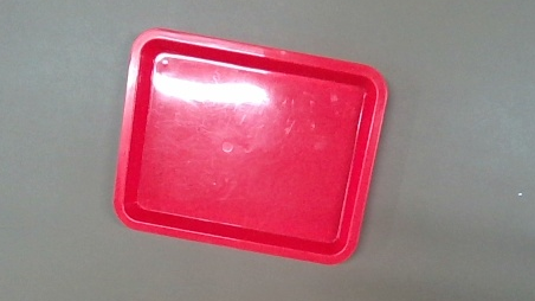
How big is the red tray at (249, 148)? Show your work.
Real span ≈ 33.1 cm
Edges: (123, 124), (371, 169)
Span in pixels = √((371 − 123)² + (169 − 124)²) = 252 px
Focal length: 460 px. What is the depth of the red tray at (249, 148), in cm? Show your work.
Distance from the camera = focal length × real span / span in pixels = 460 × 33.1 / 252 = 60.4 cm
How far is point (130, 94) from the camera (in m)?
0.593
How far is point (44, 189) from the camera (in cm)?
64.7
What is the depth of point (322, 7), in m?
0.598
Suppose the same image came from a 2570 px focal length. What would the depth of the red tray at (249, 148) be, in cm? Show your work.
Distance from the camera = focal length × real span / span in pixels = 2570 × 33.1 / 252 = 337.6 cm
